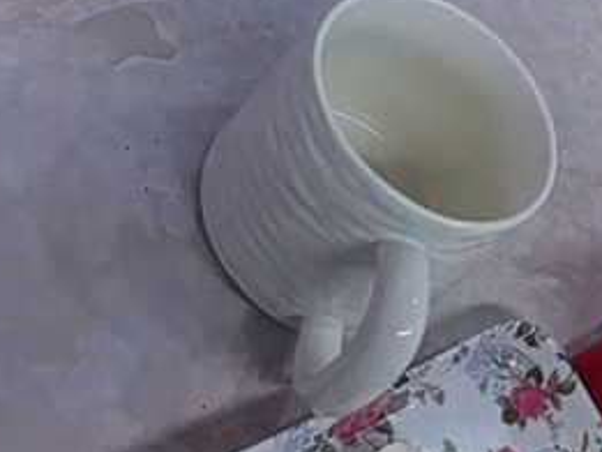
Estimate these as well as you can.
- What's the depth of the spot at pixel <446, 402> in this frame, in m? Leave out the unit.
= 0.293
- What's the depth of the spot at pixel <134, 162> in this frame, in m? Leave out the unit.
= 0.286
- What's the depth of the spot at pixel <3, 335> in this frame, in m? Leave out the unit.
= 0.239
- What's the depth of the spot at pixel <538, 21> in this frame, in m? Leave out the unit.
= 0.439
